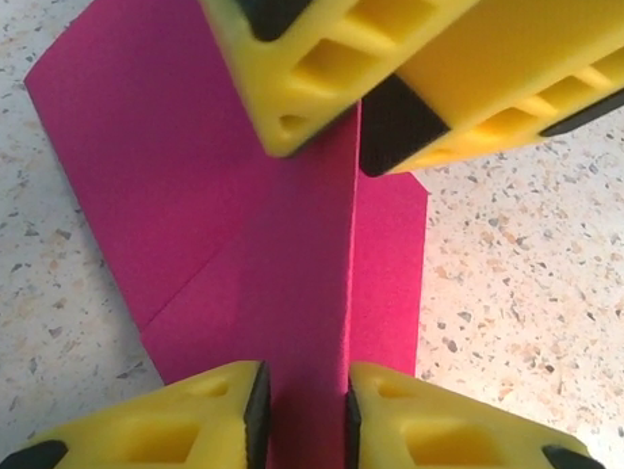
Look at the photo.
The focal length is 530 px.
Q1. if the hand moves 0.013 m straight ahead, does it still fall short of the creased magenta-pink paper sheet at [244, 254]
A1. yes

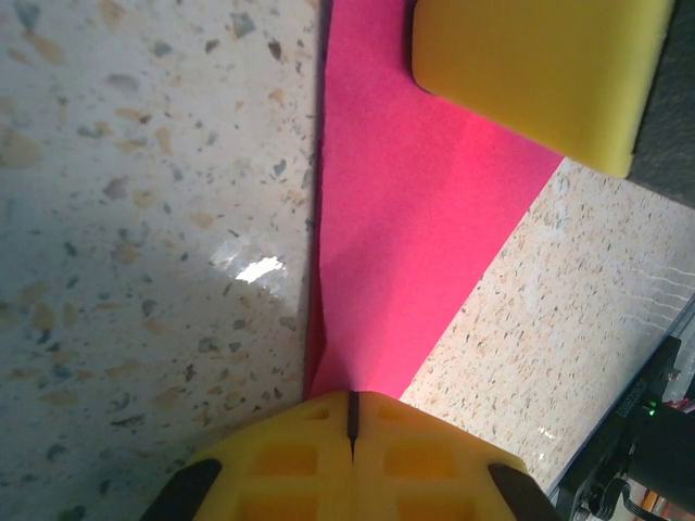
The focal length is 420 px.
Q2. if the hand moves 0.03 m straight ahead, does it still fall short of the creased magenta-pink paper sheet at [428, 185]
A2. no

